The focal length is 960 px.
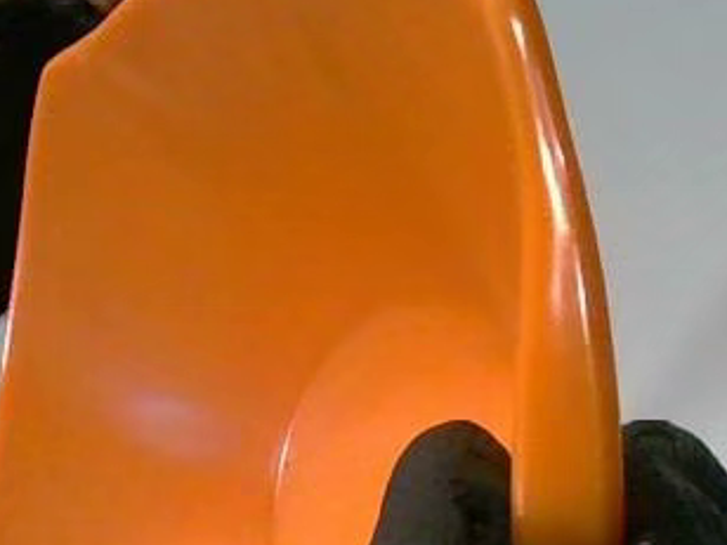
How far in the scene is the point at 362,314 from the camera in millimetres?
184

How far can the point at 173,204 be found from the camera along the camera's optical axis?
0.651 ft

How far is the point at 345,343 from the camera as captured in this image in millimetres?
190

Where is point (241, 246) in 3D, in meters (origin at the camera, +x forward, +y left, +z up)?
(0.195, 0.024, 0.005)

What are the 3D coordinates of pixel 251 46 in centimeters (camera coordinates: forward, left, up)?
(15.7, 1.7, 3.5)

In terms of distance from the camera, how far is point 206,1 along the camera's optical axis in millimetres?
156

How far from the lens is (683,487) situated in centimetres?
7.0

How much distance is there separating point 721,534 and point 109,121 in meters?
0.15

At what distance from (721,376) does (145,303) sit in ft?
0.55

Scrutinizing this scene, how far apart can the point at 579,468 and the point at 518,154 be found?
0.090ft

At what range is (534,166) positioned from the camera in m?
0.08

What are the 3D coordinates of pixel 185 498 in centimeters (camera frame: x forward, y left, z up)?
(21.1, 3.9, -5.0)

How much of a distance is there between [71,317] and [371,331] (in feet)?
0.23

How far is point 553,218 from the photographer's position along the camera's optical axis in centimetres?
7.5

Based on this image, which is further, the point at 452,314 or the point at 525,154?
the point at 452,314

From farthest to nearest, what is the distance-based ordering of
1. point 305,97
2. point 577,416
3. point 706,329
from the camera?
point 706,329 → point 305,97 → point 577,416

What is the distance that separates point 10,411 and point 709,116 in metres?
0.28

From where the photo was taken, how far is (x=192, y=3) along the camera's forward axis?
0.522 feet

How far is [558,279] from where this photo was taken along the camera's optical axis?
2.85 inches

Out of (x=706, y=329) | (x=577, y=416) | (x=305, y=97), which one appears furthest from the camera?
(x=706, y=329)

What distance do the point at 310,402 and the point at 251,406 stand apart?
1.5 cm

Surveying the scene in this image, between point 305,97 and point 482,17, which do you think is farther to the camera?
point 305,97

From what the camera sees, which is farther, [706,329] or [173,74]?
[706,329]
